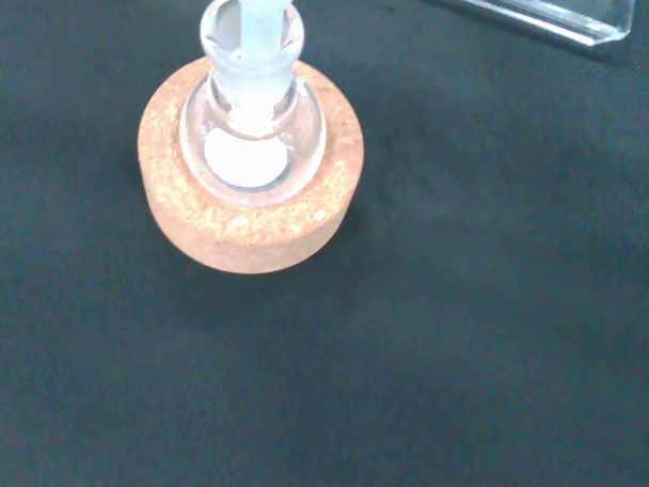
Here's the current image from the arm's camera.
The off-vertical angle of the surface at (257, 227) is 89 degrees.
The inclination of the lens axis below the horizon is 65 degrees.
